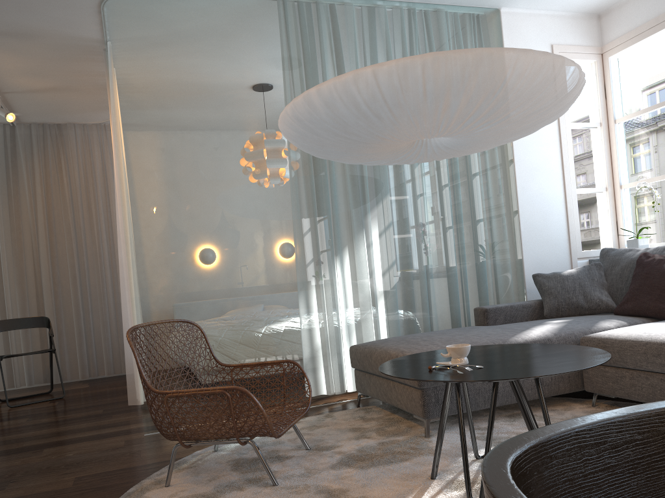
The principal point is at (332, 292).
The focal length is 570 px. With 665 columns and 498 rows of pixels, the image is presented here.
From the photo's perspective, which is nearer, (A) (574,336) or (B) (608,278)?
(A) (574,336)

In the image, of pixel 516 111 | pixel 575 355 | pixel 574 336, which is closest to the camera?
pixel 575 355

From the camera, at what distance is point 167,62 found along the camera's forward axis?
11.8 feet

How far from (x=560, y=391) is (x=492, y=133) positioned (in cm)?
144

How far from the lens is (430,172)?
4.17m

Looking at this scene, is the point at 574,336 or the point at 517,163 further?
the point at 517,163

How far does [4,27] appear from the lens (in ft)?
13.0

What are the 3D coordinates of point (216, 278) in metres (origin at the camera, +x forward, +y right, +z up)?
(3.67, -0.74, 0.09)

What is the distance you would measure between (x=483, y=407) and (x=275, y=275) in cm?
159

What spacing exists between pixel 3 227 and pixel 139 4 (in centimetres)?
338

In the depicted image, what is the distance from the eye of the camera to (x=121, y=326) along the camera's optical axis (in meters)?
6.24

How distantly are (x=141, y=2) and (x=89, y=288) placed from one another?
349 cm

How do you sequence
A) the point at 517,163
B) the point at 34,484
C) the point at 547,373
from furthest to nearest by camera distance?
the point at 517,163 > the point at 34,484 > the point at 547,373

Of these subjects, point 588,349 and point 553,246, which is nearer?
point 588,349

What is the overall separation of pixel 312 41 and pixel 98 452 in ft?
9.63

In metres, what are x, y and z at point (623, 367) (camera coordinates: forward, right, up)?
(2.90, 1.47, -0.38)

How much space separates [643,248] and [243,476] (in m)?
3.04

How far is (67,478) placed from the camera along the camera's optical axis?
2785 millimetres

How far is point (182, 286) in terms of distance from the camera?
3.60m

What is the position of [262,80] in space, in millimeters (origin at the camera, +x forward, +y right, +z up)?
(3785, -464, 1400)

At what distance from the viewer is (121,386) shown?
5.66 m

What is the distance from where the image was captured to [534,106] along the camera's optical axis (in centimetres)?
247

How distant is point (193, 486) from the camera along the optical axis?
8.08ft
